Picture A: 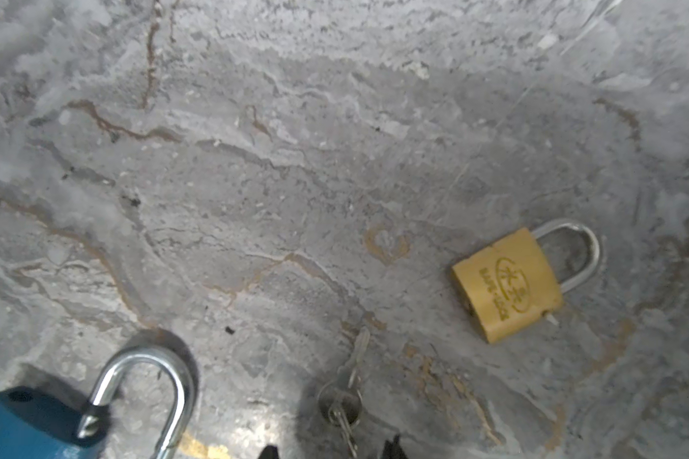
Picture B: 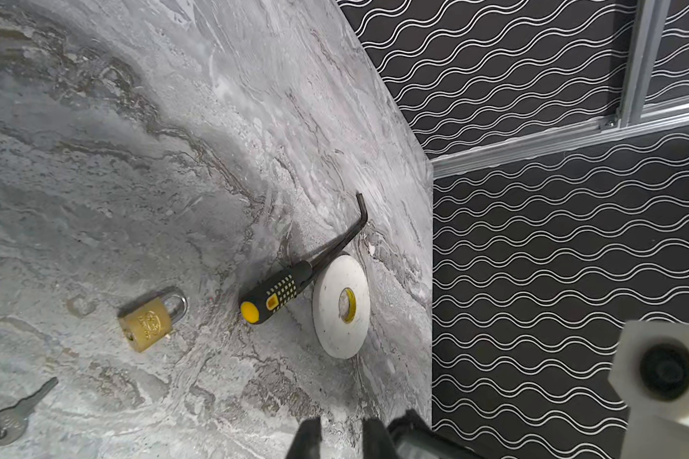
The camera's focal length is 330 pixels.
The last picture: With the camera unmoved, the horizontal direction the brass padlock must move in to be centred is right.
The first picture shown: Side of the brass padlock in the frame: right.
